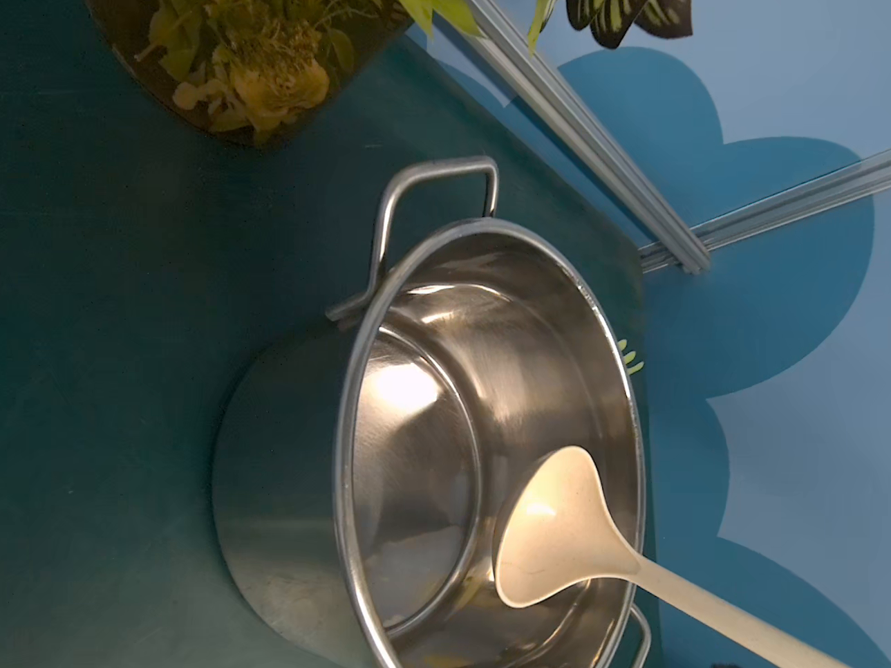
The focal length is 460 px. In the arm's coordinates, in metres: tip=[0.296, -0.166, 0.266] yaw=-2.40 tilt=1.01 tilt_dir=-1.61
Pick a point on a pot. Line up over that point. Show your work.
Pot: at (394, 419)
Going straight down, the gripper lands at: (151, 558)
Offset right in the image ≈ 0.159 m
Offset up in the image ≈ 0.089 m
Image right, in the arm's axes = (cos(yaw), sin(yaw)) = (cos(-2.40), sin(-2.40)) = (-0.737, -0.675)
Image up, in the arm's axes = (-sin(yaw), cos(yaw)) = (0.675, -0.737)
Move = offset right * image right + offset up * image up = 0.159 * (-0.737, -0.675) + 0.089 * (0.675, -0.737) = (-0.057, -0.173) m
Target = tip + move = (0.296, -0.166) + (-0.057, -0.173) = (0.239, -0.339) m
Length of the move = sqrt((-0.057)^2 + (-0.173)^2) = 0.182 m
Already lined up (within 0.02 m)? 0.182 >= 0.02, so no
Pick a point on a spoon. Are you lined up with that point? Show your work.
Spoon: at (565, 545)
Going straight down, the gripper lands at: (151, 558)
Offset right in the image ≈ 0.164 m
Offset up in the image ≈ 0.004 m
Image right, in the arm's axes = (cos(yaw), sin(yaw)) = (cos(-2.40), sin(-2.40)) = (-0.737, -0.675)
Image up, in the arm's axes = (-sin(yaw), cos(yaw)) = (0.675, -0.737)
Move = offset right * image right + offset up * image up = 0.164 * (-0.737, -0.675) + 0.004 * (0.675, -0.737) = (-0.118, -0.114) m
Target = tip + move = (0.296, -0.166) + (-0.118, -0.114) = (0.178, -0.280) m
Length of the move = sqrt((-0.118)^2 + (-0.114)^2) = 0.164 m
Lined up (within 0.02 m)? 0.164 >= 0.02, so no
